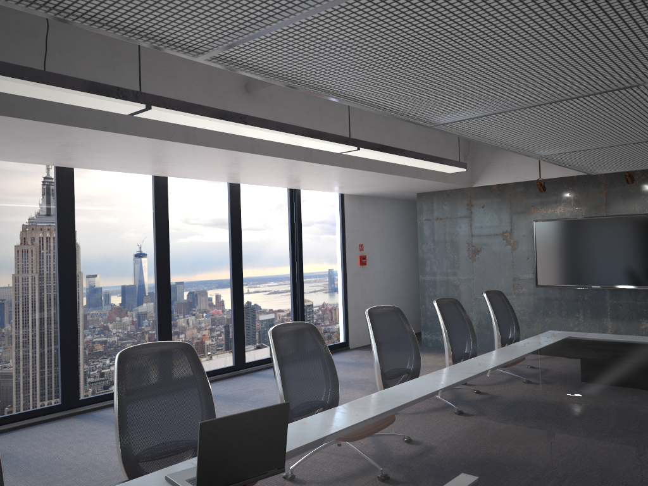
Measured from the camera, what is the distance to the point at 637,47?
2116 millimetres

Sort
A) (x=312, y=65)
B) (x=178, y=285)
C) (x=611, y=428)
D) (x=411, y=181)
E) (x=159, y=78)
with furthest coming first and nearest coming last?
1. (x=411, y=181)
2. (x=178, y=285)
3. (x=159, y=78)
4. (x=611, y=428)
5. (x=312, y=65)

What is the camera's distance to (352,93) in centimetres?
260

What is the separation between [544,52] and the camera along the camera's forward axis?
6.99 ft

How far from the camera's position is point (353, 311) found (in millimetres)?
9349

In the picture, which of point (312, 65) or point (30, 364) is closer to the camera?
point (312, 65)

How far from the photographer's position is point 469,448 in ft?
7.65

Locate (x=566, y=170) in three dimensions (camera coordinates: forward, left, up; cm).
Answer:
(779, -336, 101)

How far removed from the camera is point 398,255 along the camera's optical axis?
10451 mm

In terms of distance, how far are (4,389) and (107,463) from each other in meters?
1.72

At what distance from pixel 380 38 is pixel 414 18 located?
19cm

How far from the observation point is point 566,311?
781 cm

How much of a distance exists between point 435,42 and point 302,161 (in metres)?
3.85

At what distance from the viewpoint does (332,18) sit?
69.2 inches

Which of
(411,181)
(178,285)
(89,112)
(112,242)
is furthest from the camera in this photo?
(411,181)

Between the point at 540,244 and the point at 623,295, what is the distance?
123 centimetres

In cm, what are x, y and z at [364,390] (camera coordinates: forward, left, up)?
(641, -46, -169)

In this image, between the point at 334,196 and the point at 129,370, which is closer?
the point at 129,370

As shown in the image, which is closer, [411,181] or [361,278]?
[411,181]

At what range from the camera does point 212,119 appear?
3599mm

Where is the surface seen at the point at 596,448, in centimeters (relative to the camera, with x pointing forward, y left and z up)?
(229, -111, -84)

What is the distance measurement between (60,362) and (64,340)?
219mm

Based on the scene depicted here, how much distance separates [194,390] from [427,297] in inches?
272
